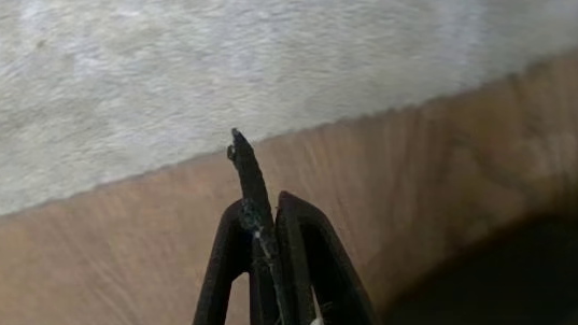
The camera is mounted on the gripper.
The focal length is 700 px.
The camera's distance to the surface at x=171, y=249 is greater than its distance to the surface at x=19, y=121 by 93 millimeters.
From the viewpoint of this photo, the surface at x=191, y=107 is 464 millimeters away.
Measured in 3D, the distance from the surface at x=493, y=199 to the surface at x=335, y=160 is 138 millimeters.
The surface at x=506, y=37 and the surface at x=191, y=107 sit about 204 millimeters from each other.
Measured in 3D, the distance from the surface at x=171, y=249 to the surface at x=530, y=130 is 281 millimeters.
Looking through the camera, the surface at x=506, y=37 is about 469 millimeters away.
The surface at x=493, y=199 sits 570 millimeters from the camera.
